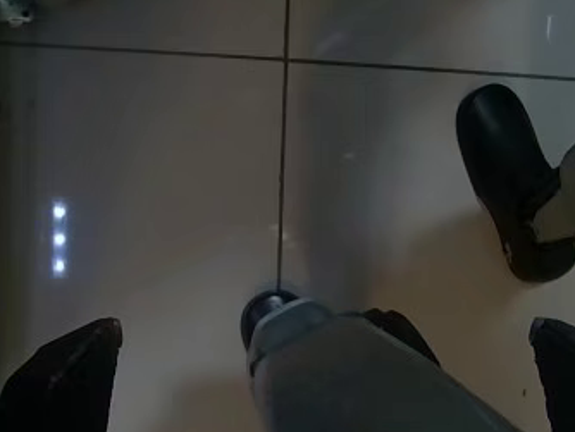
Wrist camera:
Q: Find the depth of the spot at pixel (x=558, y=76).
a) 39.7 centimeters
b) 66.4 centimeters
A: b)
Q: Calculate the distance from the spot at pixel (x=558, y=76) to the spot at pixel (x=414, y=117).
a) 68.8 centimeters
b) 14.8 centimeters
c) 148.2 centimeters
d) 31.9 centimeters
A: b)
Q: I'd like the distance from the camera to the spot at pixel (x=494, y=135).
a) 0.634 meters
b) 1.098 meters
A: a)
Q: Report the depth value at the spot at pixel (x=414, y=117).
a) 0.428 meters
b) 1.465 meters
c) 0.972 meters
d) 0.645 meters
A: d)
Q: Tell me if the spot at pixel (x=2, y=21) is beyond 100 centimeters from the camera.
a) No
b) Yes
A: a)
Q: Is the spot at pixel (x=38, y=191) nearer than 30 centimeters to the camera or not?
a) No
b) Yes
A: a)
